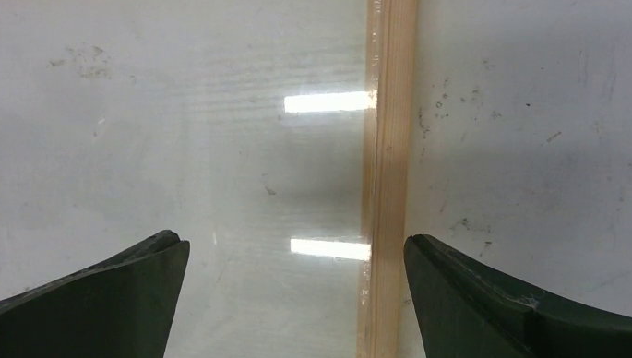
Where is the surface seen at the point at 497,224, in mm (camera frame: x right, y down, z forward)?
(81, 21, 181)

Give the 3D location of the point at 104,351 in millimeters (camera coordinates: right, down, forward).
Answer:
(-48, 39, 87)

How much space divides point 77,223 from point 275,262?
0.122 metres

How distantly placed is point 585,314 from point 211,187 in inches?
6.67

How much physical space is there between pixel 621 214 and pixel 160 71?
0.219 meters

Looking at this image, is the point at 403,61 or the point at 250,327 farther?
the point at 250,327

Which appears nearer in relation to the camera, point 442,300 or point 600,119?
point 442,300

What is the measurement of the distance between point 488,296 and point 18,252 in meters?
0.275

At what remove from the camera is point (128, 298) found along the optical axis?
0.099m

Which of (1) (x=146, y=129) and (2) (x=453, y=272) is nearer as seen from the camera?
(2) (x=453, y=272)

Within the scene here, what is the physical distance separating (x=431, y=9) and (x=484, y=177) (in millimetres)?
75

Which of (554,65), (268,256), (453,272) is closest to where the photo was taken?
(453,272)

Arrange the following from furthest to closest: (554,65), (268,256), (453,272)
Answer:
(268,256), (554,65), (453,272)

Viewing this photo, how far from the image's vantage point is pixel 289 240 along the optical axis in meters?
0.203

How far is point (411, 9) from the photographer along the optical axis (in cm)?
17.1

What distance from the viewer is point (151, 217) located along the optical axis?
218 millimetres

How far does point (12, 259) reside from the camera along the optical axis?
0.246 m

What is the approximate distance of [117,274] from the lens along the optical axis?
95 millimetres

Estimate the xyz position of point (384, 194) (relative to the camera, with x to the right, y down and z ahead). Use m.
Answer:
(0.032, 0.007, 0.189)

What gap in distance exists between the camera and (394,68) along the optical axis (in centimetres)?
17.7

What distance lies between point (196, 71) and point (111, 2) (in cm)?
5.7

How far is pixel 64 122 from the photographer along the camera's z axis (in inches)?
8.55

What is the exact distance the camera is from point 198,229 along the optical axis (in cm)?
21.3
